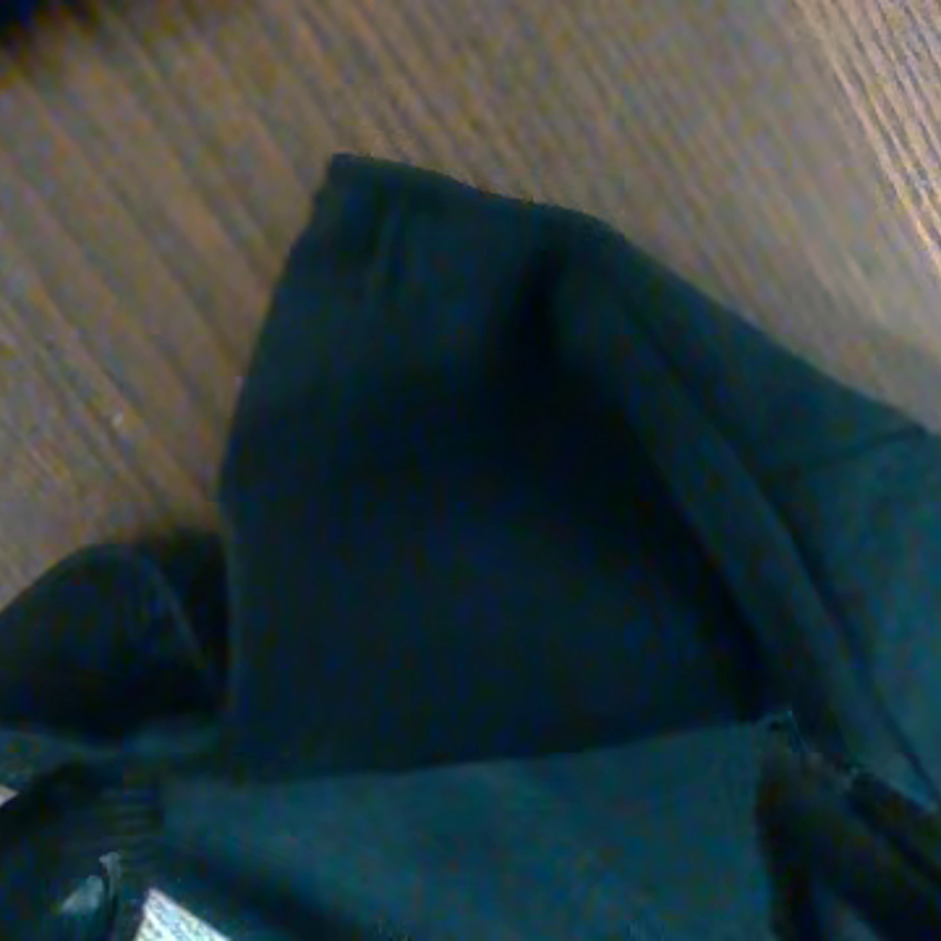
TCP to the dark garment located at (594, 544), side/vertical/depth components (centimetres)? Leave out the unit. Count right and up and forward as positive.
(1.8, 1.6, 2.3)
